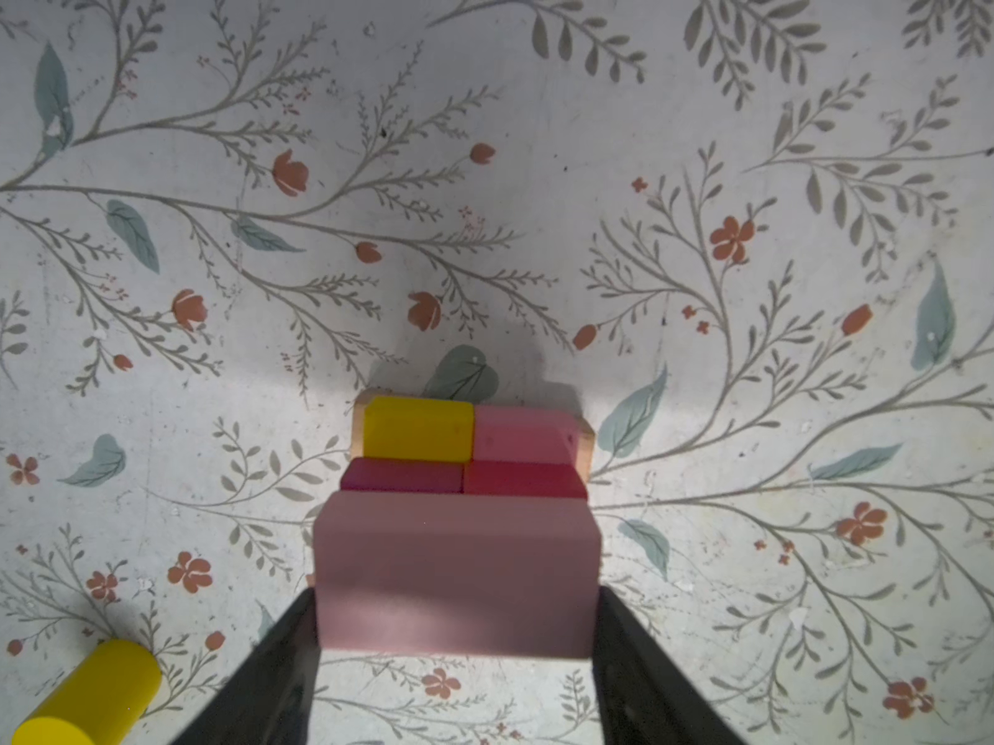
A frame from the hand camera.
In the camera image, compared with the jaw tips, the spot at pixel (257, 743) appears lower.
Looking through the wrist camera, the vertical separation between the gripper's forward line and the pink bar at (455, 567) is 0.6 inches up.
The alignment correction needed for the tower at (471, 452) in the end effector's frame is 0.2 inches right and 0.7 inches up.
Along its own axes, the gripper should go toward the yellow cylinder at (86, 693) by 5.1 inches left and 2.9 inches down.
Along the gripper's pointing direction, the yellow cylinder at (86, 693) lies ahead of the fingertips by 1.0 inches.
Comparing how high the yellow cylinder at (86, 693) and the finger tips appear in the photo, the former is lower.
